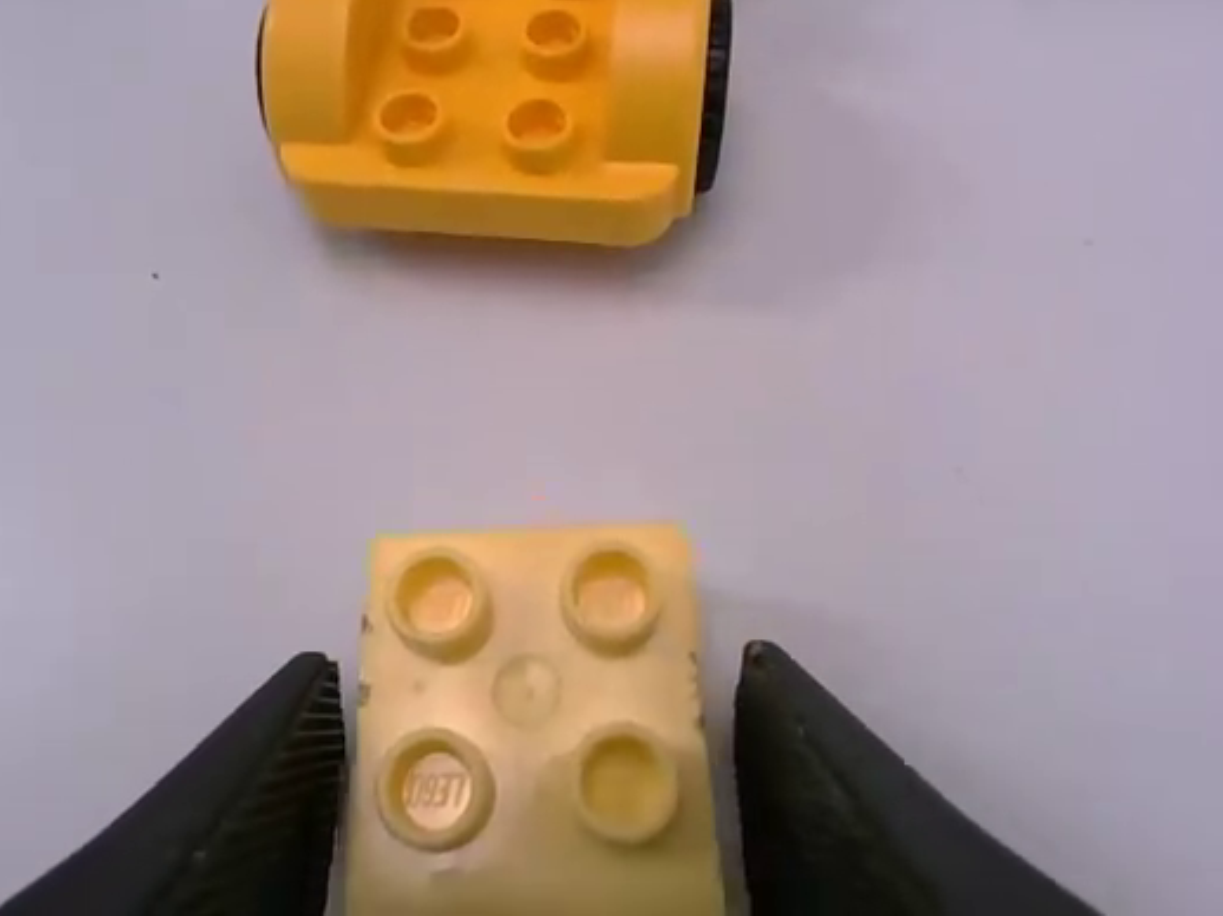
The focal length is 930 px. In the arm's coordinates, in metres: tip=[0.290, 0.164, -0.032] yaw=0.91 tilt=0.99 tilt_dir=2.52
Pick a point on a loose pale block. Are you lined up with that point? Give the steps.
Loose pale block: at (527, 716)
Where the gripper would land if lowered vertically: (536, 699)
Gap right in the picture ≈ 0.000 m
Gap up in the picture ≈ -0.003 m
Picture right, in the arm's axes = (cos(yaw), sin(yaw)) = (cos(0.91), sin(0.91)) = (0.614, 0.790)
Picture up, in the arm's axes = (-sin(yaw), cos(yaw)) = (-0.790, 0.614)
Move = gap right × picture right + gap up × picture up = 0.000 × (0.614, 0.790) + (-0.003) × (-0.790, 0.614) = (0.002, -0.002) m
Goal = tip + move = (0.290, 0.164) + (0.002, -0.002) = (0.292, 0.162) m
Length of the move = √(0.002² + (-0.002)²) = 0.003 m
Lined up (within 0.02 m)? 0.003 < 0.02, so yes
